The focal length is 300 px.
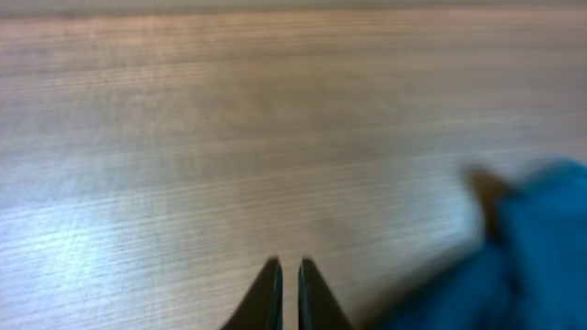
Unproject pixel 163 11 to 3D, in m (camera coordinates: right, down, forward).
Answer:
(-0.067, -0.080, 0.155)

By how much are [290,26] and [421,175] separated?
109 mm

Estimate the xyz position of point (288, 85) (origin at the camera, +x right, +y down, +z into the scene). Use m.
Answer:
(-0.003, -0.042, 0.160)

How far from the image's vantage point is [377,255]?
0.15 meters

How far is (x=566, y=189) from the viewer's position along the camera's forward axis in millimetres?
176

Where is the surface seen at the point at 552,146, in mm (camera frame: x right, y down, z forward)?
(155, -11, 179)

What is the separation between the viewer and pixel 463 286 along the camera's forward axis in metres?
0.16

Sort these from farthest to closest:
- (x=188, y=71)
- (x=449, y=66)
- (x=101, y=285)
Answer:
(x=449, y=66)
(x=188, y=71)
(x=101, y=285)

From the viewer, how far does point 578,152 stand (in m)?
0.18

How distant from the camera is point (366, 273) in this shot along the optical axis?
0.15 metres

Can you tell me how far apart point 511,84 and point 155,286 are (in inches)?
8.88

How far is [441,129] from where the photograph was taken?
0.557 feet

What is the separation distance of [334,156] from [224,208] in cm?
6.1

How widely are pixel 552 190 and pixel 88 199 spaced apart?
0.811ft

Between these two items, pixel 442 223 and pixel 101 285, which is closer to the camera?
pixel 101 285

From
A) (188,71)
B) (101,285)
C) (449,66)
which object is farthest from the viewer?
(449,66)

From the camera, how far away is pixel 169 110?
149 millimetres

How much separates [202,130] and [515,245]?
183 millimetres

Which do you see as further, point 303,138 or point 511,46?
point 511,46

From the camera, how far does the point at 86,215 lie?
0.14 metres

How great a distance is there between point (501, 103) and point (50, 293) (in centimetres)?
25.1

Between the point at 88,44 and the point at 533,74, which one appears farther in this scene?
the point at 533,74

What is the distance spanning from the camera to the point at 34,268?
0.422ft
